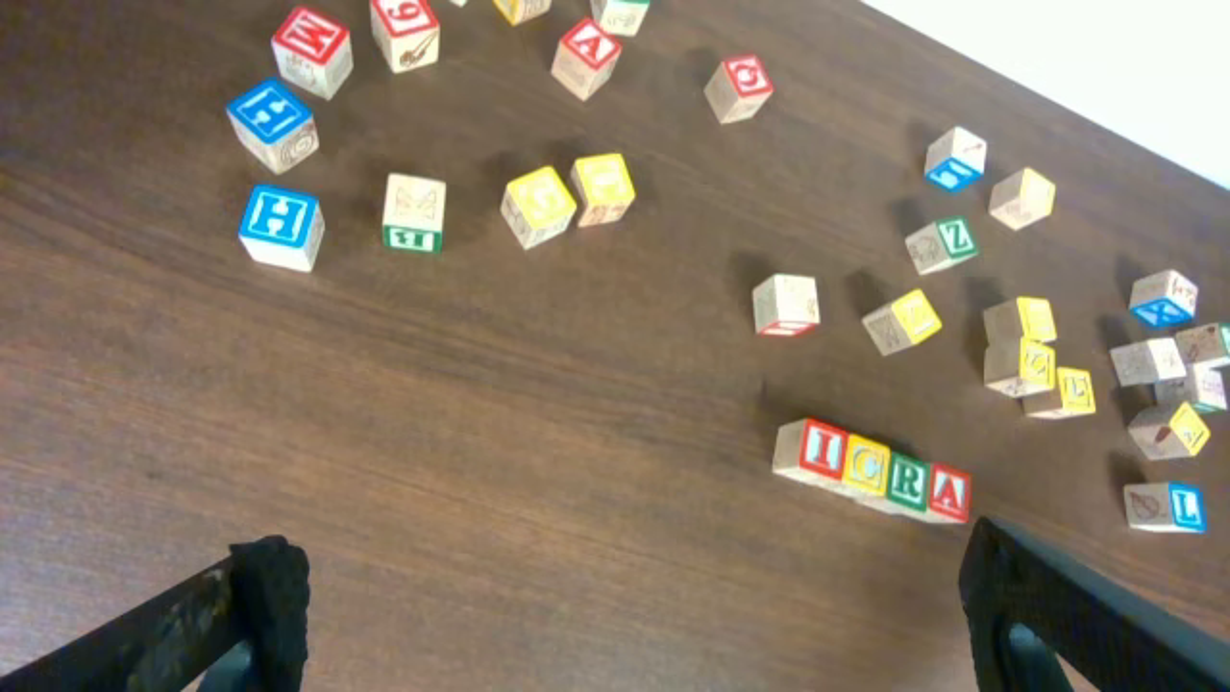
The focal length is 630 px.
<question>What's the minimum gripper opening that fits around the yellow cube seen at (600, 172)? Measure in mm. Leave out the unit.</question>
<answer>32</answer>
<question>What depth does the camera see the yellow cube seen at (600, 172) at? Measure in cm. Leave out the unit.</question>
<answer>37.0</answer>
